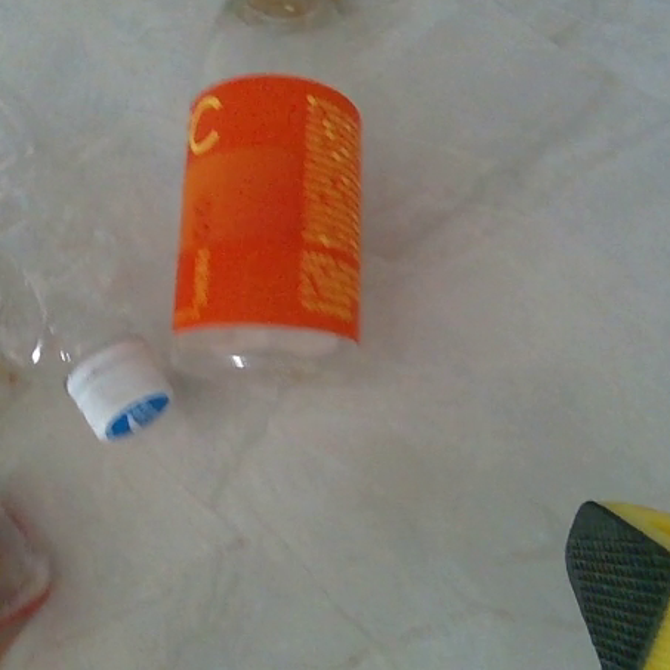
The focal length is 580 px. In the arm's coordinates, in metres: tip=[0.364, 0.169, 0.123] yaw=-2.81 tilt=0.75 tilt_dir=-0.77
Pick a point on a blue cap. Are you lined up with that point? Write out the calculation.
Blue cap: pixel (119, 400)
Where the gripper would land if it went straight down: (408, 481)
Gap right in the image ≈ -0.084 m
Gap up in the image ≈ 0.027 m
Image right, in the arm's axes = (cos(yaw), sin(yaw)) = (cos(-2.81), sin(-2.81)) = (-0.946, -0.326)
Image up, in the arm's axes = (-sin(yaw), cos(yaw)) = (0.326, -0.946)
Move = gap right × image right + gap up × image up = -0.084 × (-0.946, -0.326) + 0.027 × (0.326, -0.946) = (0.088, 0.002) m
New position = tip + move = (0.364, 0.169) + (0.088, 0.002) = (0.452, 0.171) m
Length of the move = √(0.088² + 0.002²) = 0.088 m
Lined up (within 0.02 m)? 0.088 ≥ 0.02, so no
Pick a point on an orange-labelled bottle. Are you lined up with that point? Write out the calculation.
Orange-labelled bottle: pixel (269, 227)
Where the gripper would land if it went straight down: (408, 481)
Gap right in the image ≈ -0.023 m
Gap up in the image ≈ 0.071 m
Image right, in the arm's axes = (cos(yaw), sin(yaw)) = (cos(-2.81), sin(-2.81)) = (-0.946, -0.326)
Image up, in the arm's axes = (-sin(yaw), cos(yaw)) = (0.326, -0.946)
Move = gap right × image right + gap up × image up = -0.023 × (-0.946, -0.326) + 0.071 × (0.326, -0.946) = (0.045, -0.060) m
New position = tip + move = (0.364, 0.169) + (0.045, -0.060) = (0.409, 0.109) m
Length of the move = √(0.045² + (-0.060)²) = 0.075 m
Lined up (within 0.02 m)? 0.075 ≥ 0.02, so no
